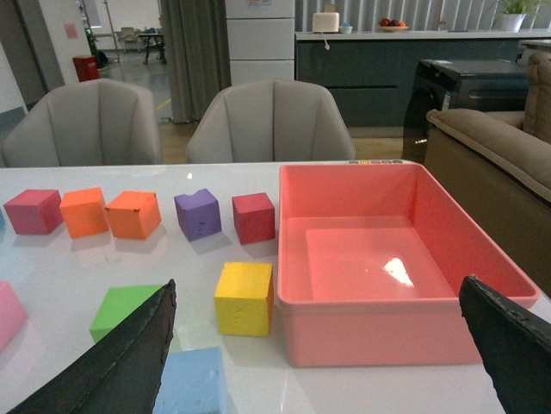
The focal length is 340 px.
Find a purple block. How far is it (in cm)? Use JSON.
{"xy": [198, 210], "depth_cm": 56.1}
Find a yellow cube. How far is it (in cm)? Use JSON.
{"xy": [244, 297], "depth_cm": 37.5}
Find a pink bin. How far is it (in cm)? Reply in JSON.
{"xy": [380, 247], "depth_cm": 54.9}
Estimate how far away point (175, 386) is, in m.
0.286
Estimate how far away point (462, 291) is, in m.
0.098
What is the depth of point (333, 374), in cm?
36.3
